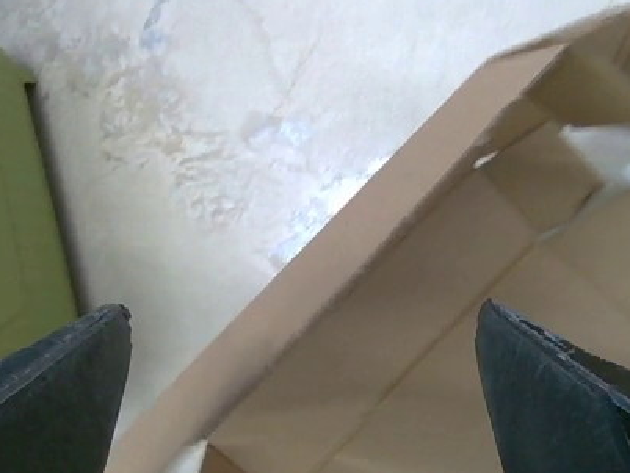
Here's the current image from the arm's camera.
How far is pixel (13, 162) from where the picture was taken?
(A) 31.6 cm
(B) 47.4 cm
B
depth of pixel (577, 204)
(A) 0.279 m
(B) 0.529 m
A
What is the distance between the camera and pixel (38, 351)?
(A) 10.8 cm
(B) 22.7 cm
A
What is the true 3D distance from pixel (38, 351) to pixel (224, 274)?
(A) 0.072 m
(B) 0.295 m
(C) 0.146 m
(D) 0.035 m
B
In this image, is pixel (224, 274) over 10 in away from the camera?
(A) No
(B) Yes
B
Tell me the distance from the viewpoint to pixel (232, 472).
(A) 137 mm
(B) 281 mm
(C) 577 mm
B
